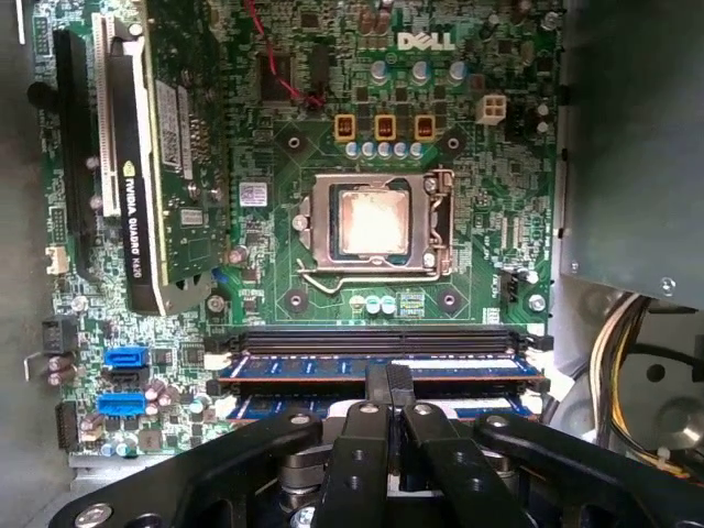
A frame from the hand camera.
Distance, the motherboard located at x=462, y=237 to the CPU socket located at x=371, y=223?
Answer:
1.8 inches
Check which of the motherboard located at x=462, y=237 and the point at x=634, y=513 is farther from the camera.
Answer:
The motherboard located at x=462, y=237
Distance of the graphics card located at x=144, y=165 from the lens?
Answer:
5.4 inches
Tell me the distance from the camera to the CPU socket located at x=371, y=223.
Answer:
8.1 inches
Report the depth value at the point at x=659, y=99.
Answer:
6.0 inches
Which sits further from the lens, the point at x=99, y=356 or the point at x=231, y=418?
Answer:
The point at x=99, y=356
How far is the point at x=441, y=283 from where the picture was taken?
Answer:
8.4 inches
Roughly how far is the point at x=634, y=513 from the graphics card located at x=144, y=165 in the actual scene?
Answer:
6.0 inches
